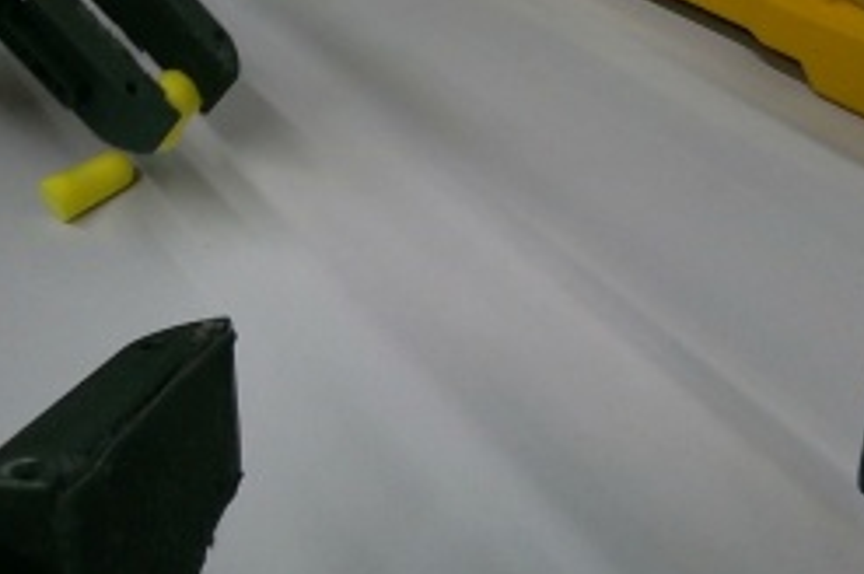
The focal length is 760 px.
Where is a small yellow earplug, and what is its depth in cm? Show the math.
Pixel: (85, 183)
Opposite edges: (46, 206), (130, 163)
Apparent size = sqrt((130 - 46)**2 + (206 - 163)**2) = 94 px
Actual size ~ 2.5 cm
Depth = focal length * actual size / apparent size = 760 * 2.5 / 94 = 20.2 cm
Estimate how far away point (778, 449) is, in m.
0.164
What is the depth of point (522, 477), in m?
0.160
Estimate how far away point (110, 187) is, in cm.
21.7
